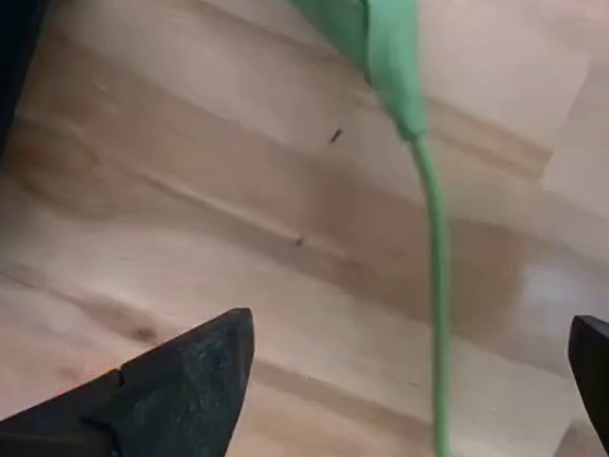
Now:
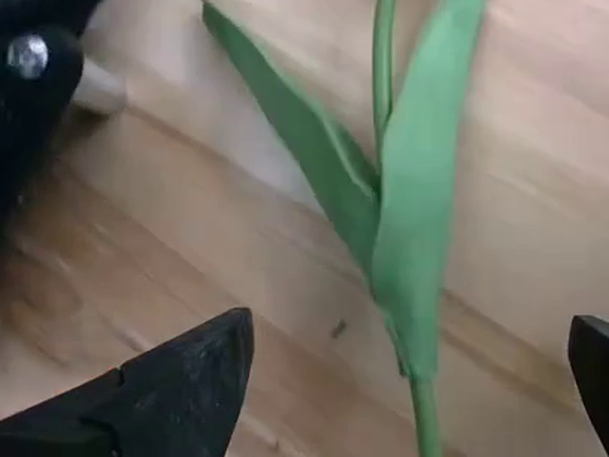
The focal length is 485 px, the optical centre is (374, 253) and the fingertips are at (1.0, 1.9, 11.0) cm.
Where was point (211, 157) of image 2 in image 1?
[197, 4]
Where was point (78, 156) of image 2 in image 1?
[63, 21]
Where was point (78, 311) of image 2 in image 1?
[97, 167]
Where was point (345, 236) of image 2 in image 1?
[343, 49]
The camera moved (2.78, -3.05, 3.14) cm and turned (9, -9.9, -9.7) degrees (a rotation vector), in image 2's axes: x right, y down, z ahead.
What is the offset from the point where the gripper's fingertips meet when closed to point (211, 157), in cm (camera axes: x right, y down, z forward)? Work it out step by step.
In image 1: (197, 4)
Lens distortion: small
Without the rotation = (197, 4) rotated by (-9, 9.9, 9.7) degrees = (328, 84)
Disparity in x = 328 - 211 = 117 px
Pixels from centre = 328 - 374 = -46 px
Depth = (focal length × move right - pixels from centre × move ahead) / disparity = (485 × 2.78 - (-46) × 3.14) / 117 = (1348.3 - (-144.44)) / 117 = 1492.74 / 117 = 12.8 cm
Right of the camera = (x - centre x) × depth / focal length = (211 - 374) × 12.8 / 485 = -4.3 cm
Down from the camera = (y - centre y) × depth / focal length = (157 - 253) × 12.8 / 485 = -2.5 cm
Offset = (right, down, depth) - fingertips = (-4.3, -2.5, 12.8) - (1.0, 1.9, 11.0) = (-5.3, -4.4, 1.8) cm
Is that point where the fingertips would close? no
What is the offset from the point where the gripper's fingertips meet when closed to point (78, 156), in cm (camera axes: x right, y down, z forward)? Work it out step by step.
In image 1: (63, 21)
Lens distortion: small
Without the rotation = (63, 21) rotated by (-9, 9.9, 9.7) degrees = (215, 88)
Disparity in x = 215 - 78 = 137 px
Pixels from centre = 215 - 374 = -159 px
Depth = (focal length × move right - pixels from centre × move ahead) / disparity = (485 × 2.78 - (-159) × 3.14) / 137 = (1348.3 - (-499.26)) / 137 = 1847.56 / 137 = 13.5 cm
Right of the camera ≈ -8.4 cm
Down from the camera ≈ -2.7 cm
Offset = (right, down, depth) - fingertips = (-8.4, -2.7, 13.5) - (1.0, 1.9, 11.0) = (-9.4, -4.6, 2.5) cm
Is that point where the fingertips would close? no
